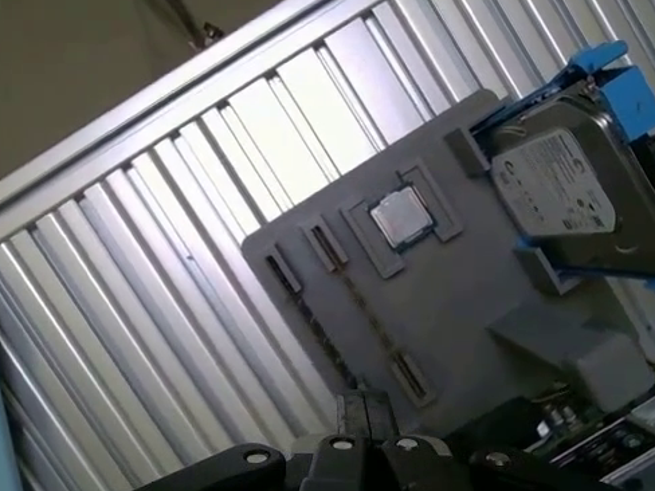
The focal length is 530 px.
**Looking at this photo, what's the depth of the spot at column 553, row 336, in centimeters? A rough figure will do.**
29

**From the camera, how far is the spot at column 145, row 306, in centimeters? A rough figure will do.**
37

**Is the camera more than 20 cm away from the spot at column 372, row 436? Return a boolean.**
False

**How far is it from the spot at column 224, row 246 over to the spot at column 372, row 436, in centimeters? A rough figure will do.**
26

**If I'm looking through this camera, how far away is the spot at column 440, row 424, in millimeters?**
371

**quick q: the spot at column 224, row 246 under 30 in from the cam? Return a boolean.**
True

